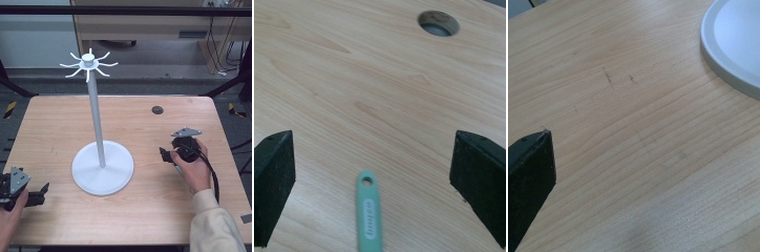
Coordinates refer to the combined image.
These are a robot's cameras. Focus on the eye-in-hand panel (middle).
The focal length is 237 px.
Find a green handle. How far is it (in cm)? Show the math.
Position in the image: (368, 213)
Opposite edges: (357, 216), (381, 215)
Span in the image = √((381 - 357)² + (216 - 215)²) = 24 px
Real span ≈ 1.5 cm
Distance from the camera = focal length × real span / span in the image = 237 × 1.5 / 24 = 14.8 cm
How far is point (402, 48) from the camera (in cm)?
24.5
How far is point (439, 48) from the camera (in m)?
0.25
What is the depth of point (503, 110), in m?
0.21
